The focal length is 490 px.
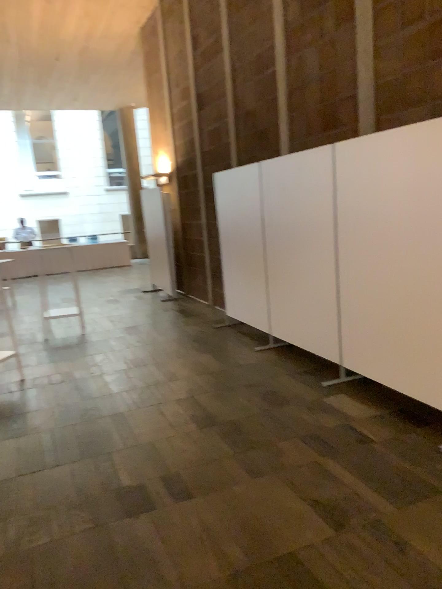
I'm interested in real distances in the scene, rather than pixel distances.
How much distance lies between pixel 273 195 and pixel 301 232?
573 mm

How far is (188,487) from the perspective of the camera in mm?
2730

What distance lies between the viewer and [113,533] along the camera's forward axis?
2.39 metres

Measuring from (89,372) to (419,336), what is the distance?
3.09 m

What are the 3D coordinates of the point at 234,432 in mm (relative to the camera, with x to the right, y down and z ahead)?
(88, 953, 3344)

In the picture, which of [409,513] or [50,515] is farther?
[50,515]

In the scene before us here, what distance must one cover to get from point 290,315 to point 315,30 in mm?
2525

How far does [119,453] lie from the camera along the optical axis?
126 inches

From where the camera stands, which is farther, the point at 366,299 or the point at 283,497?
the point at 366,299

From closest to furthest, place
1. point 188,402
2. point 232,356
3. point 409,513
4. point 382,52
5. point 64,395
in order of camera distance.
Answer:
point 409,513 < point 382,52 < point 188,402 < point 64,395 < point 232,356

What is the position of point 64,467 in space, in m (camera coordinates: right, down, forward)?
(-0.99, 1.09, 3.08)

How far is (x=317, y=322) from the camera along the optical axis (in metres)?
4.34

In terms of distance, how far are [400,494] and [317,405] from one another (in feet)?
3.87

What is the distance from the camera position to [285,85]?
184 inches

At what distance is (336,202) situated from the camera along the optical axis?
12.5ft

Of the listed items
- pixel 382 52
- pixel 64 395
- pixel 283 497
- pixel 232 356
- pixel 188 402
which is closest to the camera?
pixel 283 497

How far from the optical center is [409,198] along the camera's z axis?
3.08 m

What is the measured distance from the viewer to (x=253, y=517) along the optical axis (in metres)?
2.42

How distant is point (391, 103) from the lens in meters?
3.45

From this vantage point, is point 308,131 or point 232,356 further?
point 232,356

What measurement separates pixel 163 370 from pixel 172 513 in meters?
2.27

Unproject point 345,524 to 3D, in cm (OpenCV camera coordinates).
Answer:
(58, 110, 232)

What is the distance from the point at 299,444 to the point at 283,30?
3725 mm
